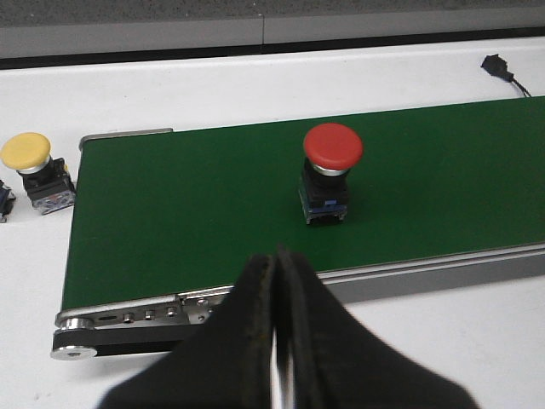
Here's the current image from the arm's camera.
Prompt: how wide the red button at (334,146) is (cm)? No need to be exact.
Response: 4 cm

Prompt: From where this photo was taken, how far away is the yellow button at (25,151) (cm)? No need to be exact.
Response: 34 cm

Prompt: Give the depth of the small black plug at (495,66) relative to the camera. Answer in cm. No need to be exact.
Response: 53 cm

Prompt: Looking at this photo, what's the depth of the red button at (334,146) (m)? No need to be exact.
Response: 0.26 m

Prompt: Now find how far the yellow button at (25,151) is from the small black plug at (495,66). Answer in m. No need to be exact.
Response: 0.53 m

